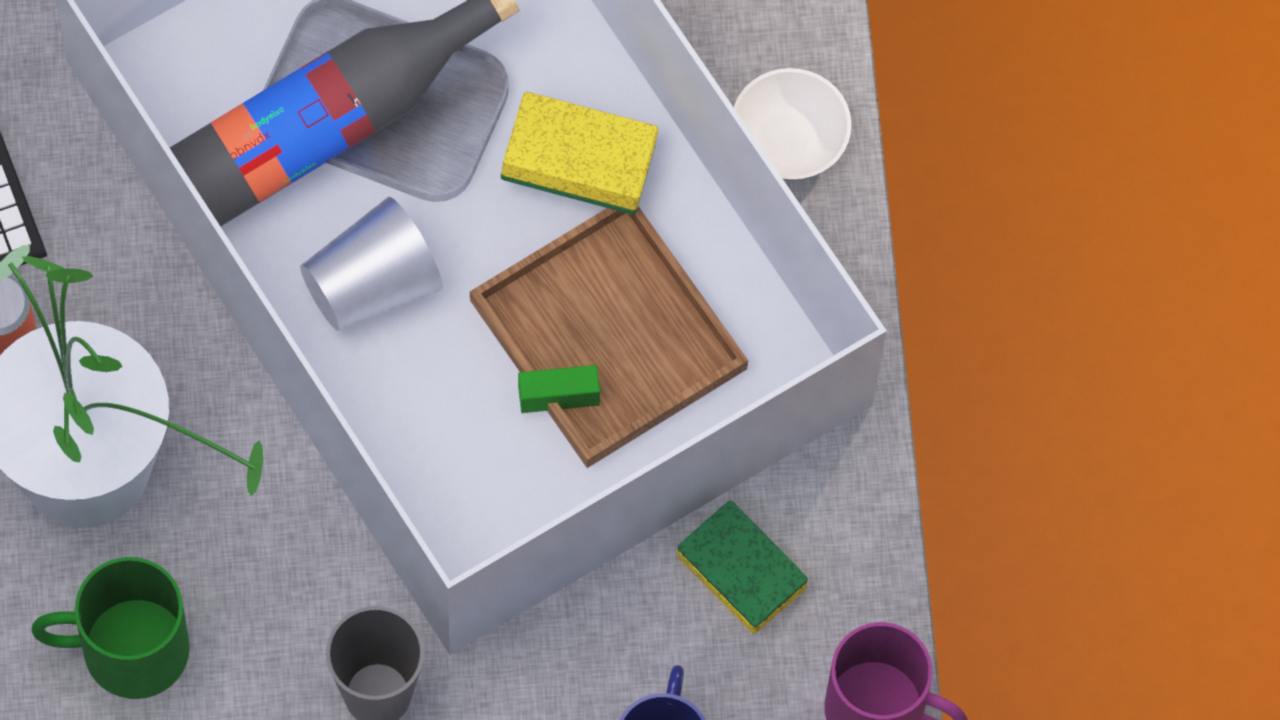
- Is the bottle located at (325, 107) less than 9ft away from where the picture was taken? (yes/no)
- No.
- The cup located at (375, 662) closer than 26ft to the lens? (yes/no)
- Yes.
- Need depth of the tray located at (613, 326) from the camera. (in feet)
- Roughly 14.9ft.
